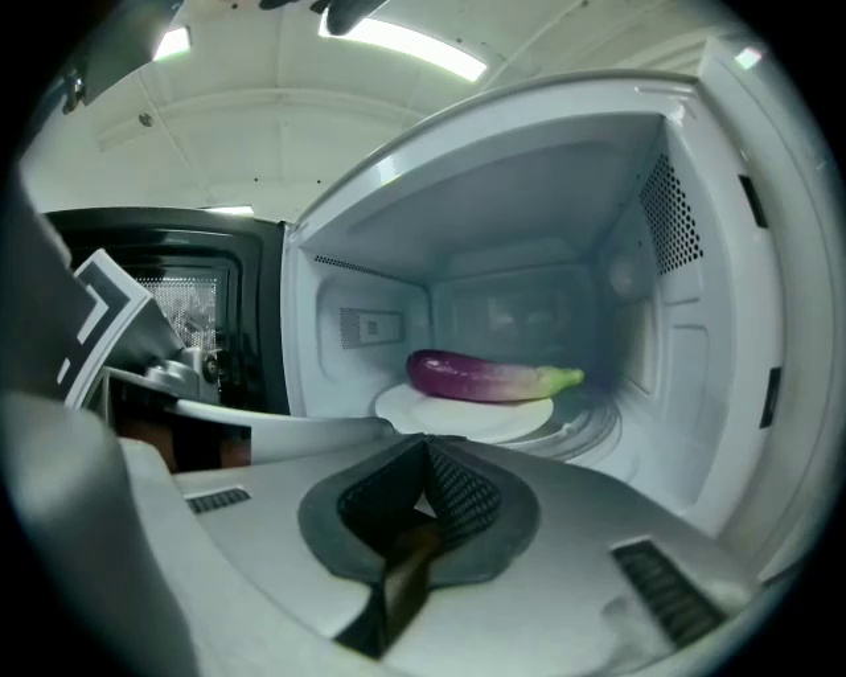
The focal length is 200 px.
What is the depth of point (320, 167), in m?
2.289
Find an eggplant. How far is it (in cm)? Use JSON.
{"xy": [436, 372], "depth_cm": 18.6}
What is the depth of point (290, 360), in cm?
16.9
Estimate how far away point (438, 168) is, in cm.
9.1
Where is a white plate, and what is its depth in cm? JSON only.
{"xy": [410, 410], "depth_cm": 15.5}
